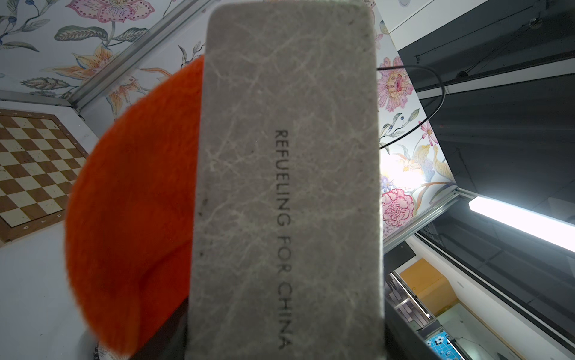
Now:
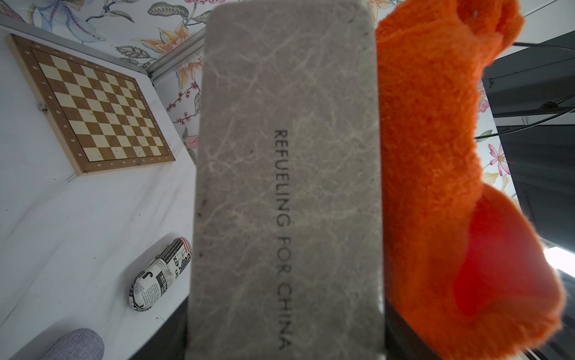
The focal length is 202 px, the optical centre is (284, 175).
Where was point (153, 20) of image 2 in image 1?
[63, 46]
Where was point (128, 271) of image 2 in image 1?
[88, 334]
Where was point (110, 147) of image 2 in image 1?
[37, 202]
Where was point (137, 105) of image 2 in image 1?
[64, 145]
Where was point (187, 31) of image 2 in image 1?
[111, 52]
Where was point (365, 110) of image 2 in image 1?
moved
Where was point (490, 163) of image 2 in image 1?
[422, 137]
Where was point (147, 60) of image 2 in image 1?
[66, 89]
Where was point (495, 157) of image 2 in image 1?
[425, 131]
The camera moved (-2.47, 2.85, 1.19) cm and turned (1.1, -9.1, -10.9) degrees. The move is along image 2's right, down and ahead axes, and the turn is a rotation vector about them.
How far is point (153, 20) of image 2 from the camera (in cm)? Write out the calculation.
In image 1: (63, 46)
Lens distortion: small, but non-square pixels can throw off triangulation
Depth by eye ≈ 54.5 cm
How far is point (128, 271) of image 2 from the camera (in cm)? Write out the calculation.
In image 1: (88, 334)
Lens distortion: small, but non-square pixels can throw off triangulation
Depth by eye ≈ 36.5 cm
